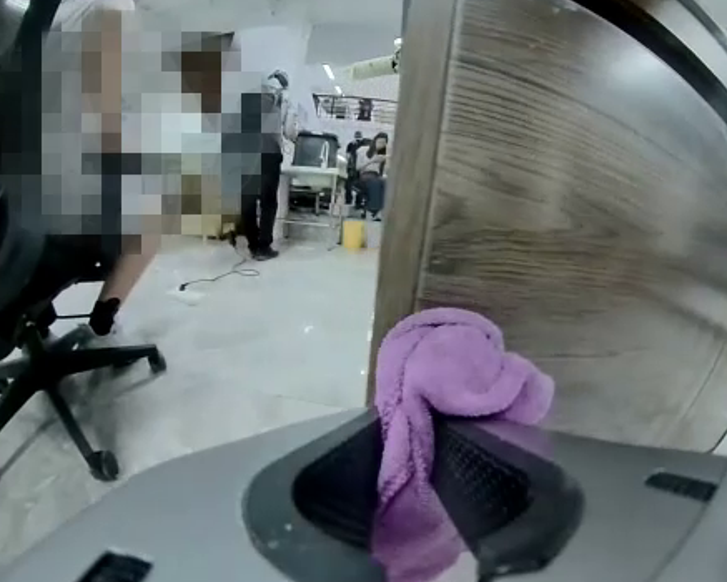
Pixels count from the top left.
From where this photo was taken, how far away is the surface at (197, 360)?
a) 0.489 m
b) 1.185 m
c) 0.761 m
c
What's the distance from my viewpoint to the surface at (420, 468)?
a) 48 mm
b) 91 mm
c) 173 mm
b
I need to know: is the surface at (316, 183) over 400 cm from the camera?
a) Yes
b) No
b
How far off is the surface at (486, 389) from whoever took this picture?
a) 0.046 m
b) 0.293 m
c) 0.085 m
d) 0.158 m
c
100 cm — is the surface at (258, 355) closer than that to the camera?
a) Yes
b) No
a
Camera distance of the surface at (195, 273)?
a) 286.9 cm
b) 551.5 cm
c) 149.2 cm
c
